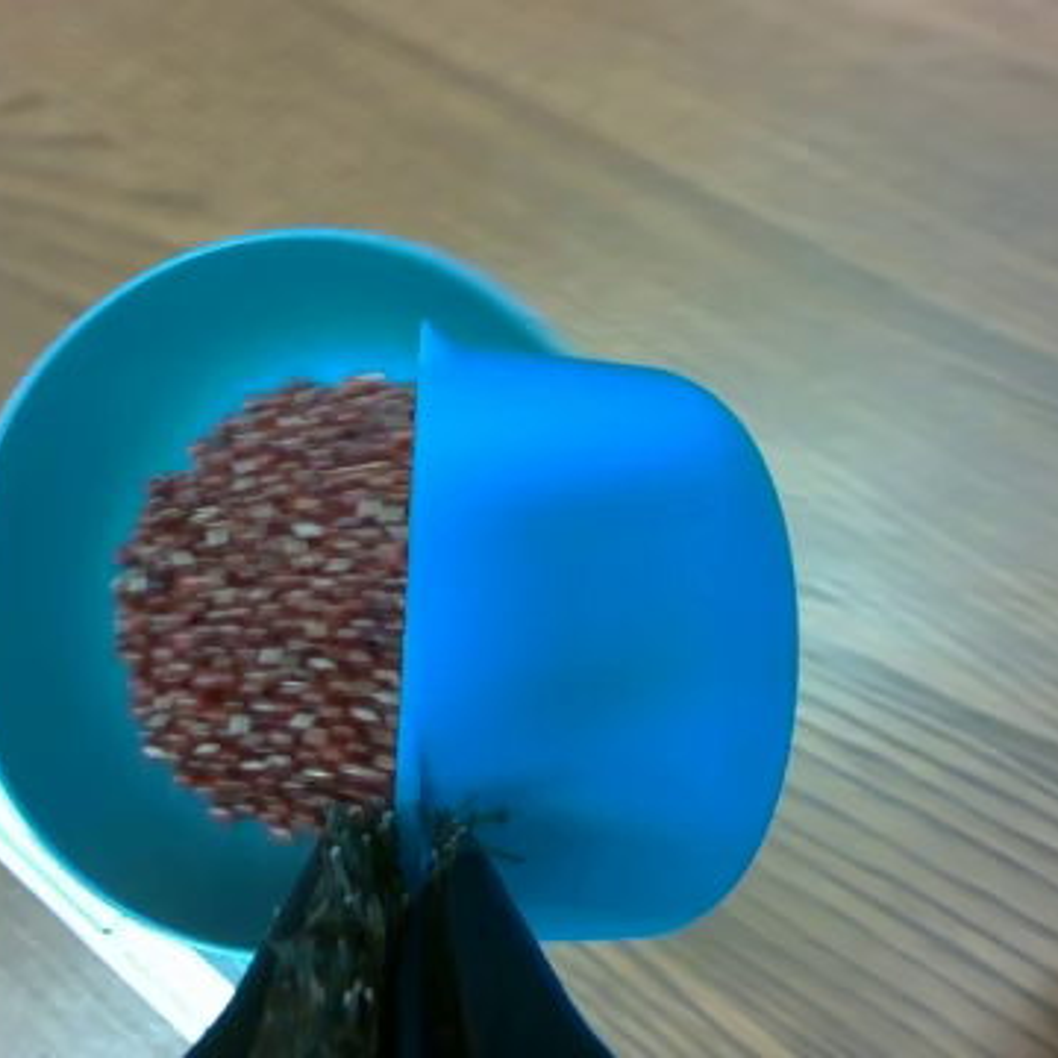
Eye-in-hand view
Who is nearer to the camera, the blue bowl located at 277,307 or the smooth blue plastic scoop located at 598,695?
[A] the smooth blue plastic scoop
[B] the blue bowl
A

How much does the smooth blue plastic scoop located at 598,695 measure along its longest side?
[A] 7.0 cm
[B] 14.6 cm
A

